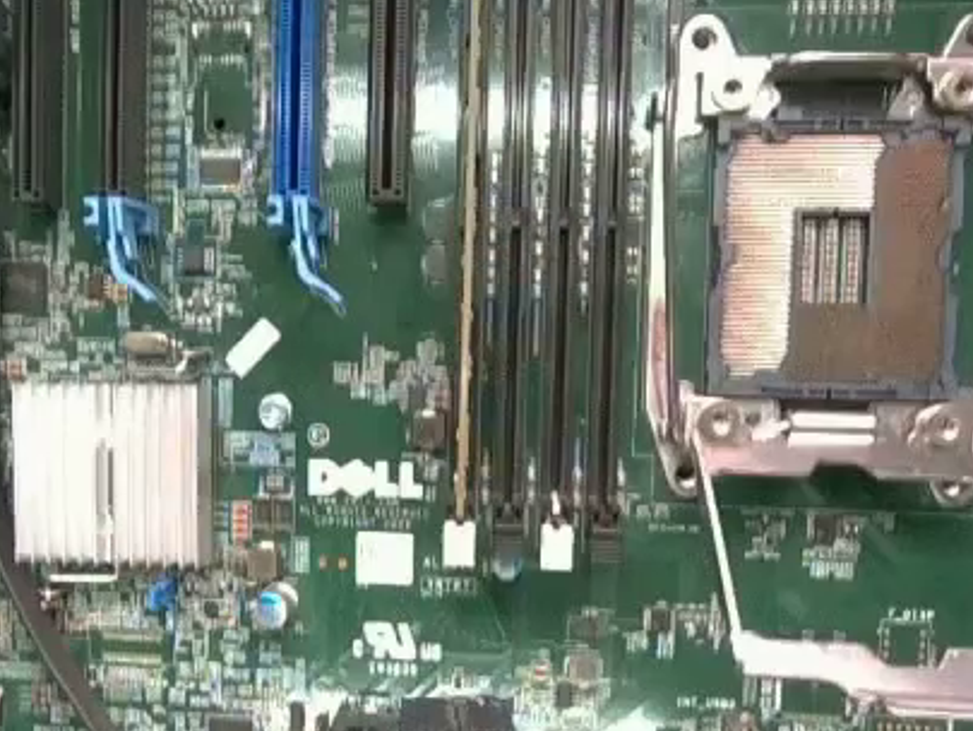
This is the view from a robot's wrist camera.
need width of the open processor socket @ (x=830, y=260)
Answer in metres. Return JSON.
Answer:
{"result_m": 0.046}
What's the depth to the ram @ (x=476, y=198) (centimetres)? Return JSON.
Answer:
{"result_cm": 20.8}
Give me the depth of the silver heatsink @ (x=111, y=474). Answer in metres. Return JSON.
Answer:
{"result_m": 0.215}
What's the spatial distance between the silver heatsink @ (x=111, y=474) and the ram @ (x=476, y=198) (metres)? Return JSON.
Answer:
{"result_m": 0.103}
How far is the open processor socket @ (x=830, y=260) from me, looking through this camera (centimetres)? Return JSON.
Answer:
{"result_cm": 20.2}
